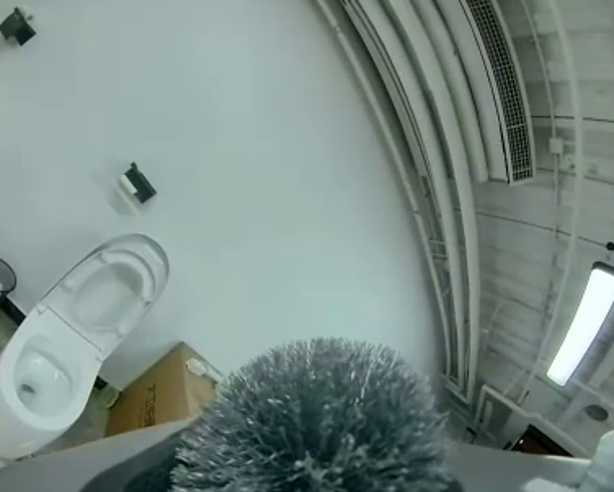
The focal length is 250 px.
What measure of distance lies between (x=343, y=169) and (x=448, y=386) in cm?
338.0

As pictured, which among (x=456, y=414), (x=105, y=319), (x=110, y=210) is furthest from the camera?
(x=456, y=414)

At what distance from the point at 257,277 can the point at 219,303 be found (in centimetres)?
26.9

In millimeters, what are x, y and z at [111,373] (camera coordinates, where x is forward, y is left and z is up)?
(1027, 1120, -700)

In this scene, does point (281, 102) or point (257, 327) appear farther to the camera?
point (257, 327)

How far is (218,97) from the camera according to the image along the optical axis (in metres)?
1.161

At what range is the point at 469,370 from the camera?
2400 millimetres

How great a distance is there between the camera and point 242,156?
127.5 centimetres

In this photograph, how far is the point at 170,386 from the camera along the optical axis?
3.071ft

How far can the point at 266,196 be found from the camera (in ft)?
4.519

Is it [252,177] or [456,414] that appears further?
[456,414]

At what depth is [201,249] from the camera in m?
1.234

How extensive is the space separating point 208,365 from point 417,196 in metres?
1.866

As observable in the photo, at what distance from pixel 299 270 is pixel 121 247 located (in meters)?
1.016

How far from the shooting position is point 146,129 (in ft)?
3.323

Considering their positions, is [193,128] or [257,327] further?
[257,327]

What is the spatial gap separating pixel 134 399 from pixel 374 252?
6.056 ft

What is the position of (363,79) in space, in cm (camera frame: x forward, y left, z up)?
(145.9, -36.7, 104.7)

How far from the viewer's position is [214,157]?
3.950ft

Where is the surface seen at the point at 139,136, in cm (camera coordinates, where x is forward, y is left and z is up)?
(100.2, 76.7, 55.7)

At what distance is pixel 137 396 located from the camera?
95.7 cm

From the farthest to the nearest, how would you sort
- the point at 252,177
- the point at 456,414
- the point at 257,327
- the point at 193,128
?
1. the point at 456,414
2. the point at 257,327
3. the point at 252,177
4. the point at 193,128

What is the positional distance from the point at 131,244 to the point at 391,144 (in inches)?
64.54
